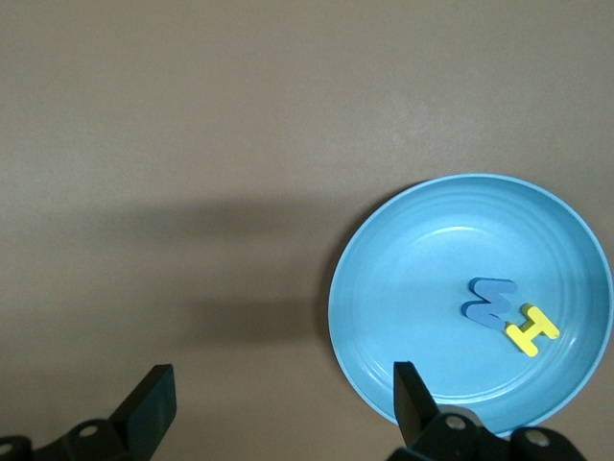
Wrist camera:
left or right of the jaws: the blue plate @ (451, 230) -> Right.
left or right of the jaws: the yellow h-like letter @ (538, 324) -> Right.
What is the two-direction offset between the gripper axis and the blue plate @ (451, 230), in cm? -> Right: 11.6 centimetres, then up: 4.8 centimetres.
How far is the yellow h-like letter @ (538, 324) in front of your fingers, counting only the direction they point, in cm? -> 10.3 centimetres.
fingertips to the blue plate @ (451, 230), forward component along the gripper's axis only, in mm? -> 112 millimetres.
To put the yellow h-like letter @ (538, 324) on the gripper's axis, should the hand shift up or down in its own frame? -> Down.
